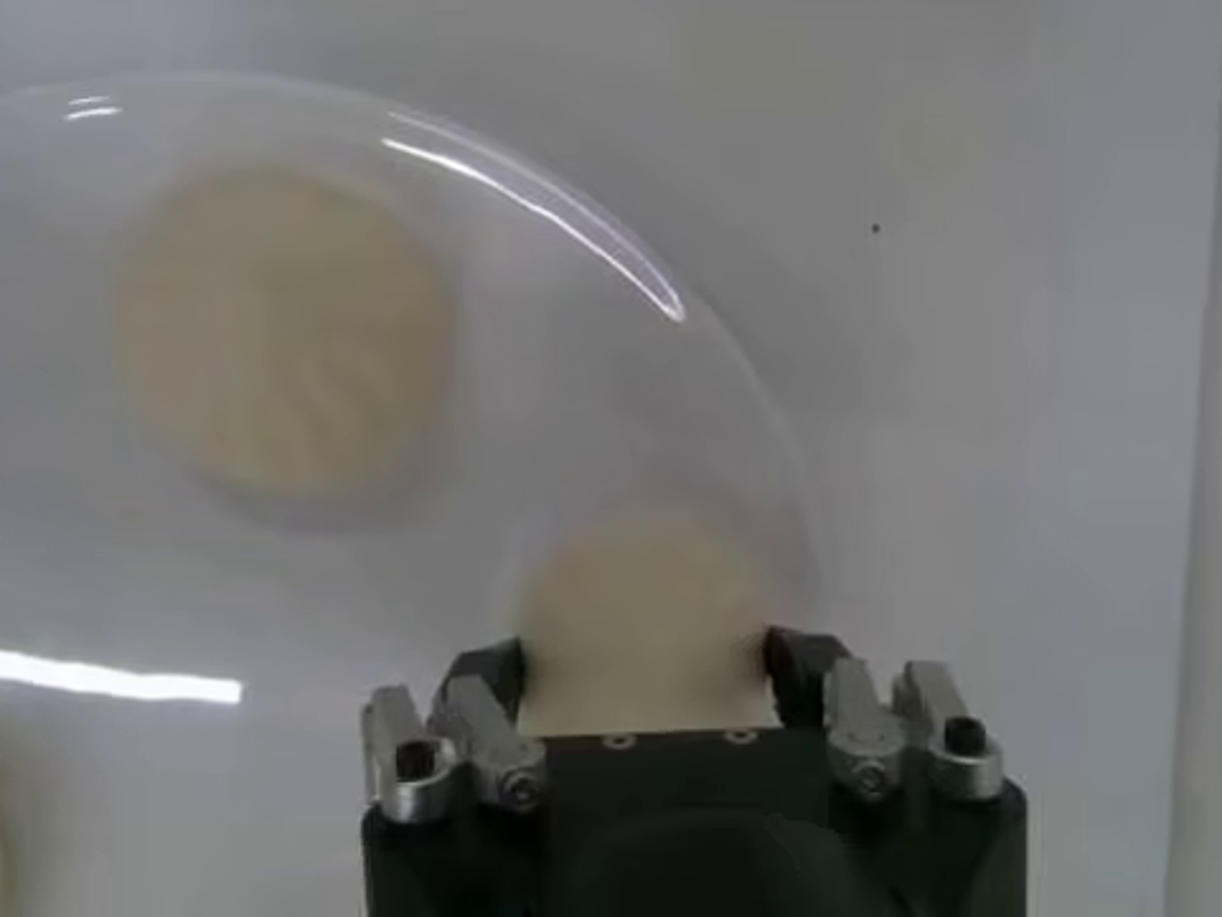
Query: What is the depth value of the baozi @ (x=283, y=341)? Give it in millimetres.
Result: 244 millimetres
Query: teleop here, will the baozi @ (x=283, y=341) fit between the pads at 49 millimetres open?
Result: no
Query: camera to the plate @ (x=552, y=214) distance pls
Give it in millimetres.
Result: 245 millimetres
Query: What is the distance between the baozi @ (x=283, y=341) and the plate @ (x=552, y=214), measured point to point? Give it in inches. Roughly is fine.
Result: 3 inches
